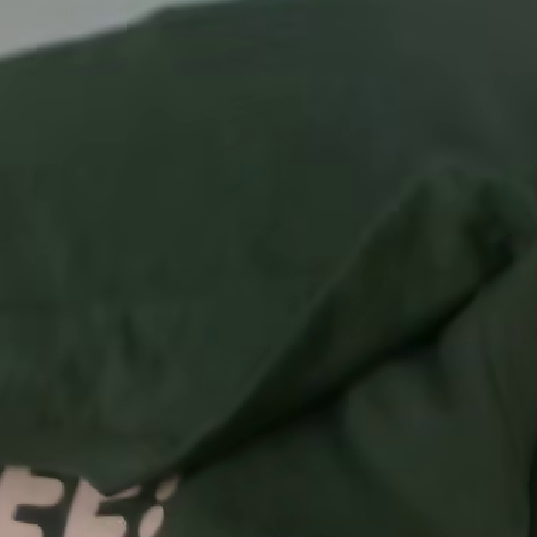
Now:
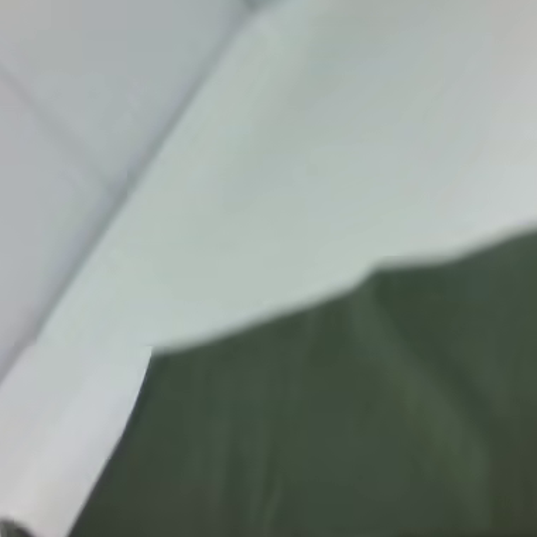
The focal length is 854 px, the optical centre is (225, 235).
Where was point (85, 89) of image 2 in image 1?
out of view
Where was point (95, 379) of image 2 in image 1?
out of view
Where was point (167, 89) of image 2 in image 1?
out of view
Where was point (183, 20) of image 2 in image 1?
out of view
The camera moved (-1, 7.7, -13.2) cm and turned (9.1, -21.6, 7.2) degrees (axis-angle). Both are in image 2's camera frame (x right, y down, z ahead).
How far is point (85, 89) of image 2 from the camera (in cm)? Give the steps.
Match in image 1: out of view, so can't triangulate
Estimated depth ~ 110.3 cm
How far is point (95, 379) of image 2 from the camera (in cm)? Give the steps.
Match in image 1: out of view, so can't triangulate
Estimated depth ~ 78.0 cm
